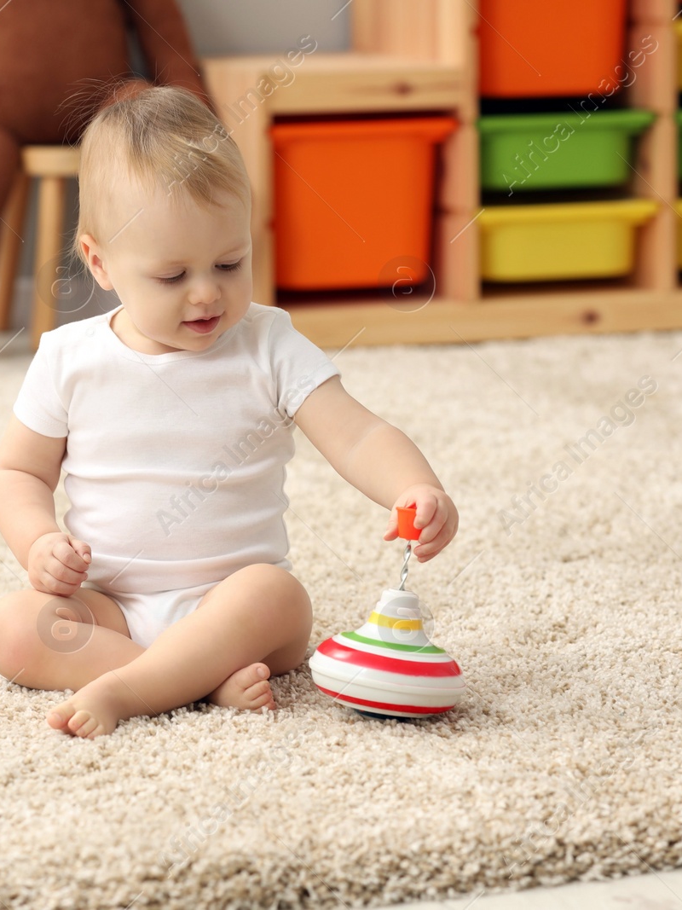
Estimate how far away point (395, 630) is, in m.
3.67
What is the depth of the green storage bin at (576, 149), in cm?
620.0
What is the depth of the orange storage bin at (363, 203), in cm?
617.6
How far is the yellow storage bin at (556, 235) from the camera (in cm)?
622.7
